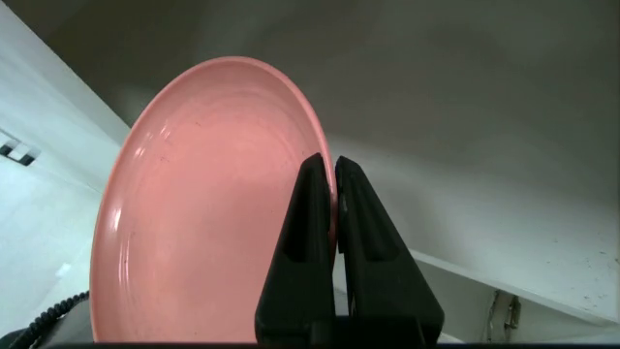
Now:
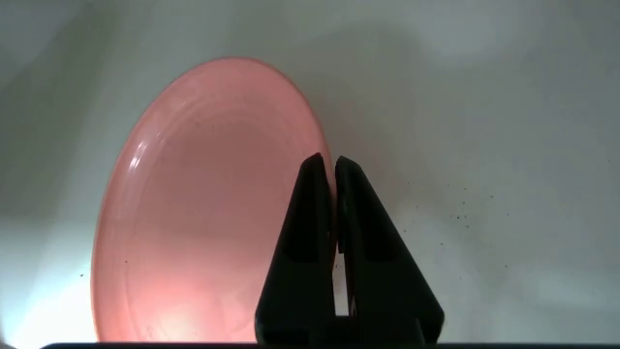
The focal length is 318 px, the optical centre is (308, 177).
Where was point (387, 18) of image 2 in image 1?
[452, 20]
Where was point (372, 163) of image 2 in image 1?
[424, 101]
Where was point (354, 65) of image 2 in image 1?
[425, 43]
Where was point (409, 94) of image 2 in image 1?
[454, 69]
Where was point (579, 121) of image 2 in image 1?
[535, 102]
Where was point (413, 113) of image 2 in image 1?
[454, 80]
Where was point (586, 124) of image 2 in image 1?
[537, 104]
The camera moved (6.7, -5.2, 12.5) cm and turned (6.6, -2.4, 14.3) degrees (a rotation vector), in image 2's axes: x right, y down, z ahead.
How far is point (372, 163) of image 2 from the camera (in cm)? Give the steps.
Match in image 1: (424, 101)
Lens distortion: small
Without the rotation = (424, 101) rotated by (-6.6, 2.4, -14.3) degrees = (418, 110)
Disparity in y = 110 - 163 = -53 px
Pixels from centre = 110 - 177 = -67 px
Depth = (focal length * move down - pixels from centre * move ahead) / disparity = (318 * (-5.2) - (-67) * 12.5) / (-53) = (-1653.6 - (-837.5)) / (-53) = -816.1 / (-53) = 15.4 cm
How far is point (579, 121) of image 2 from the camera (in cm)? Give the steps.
Match in image 1: (535, 102)
Lens distortion: small
Without the rotation = (535, 102) rotated by (-6.6, 2.4, -14.3) degrees = (527, 83)
Disparity in x = 527 - 579 = -52 px
Pixels from centre = 527 - 308 = 219 px
Depth = (focal length * move right - pixels from centre * move ahead) / disparity = (318 * 6.7 - 219 * 12.5) / (-52) = (2130.6 - 2737.5) / (-52) = -606.9 / (-52) = 11.7 cm
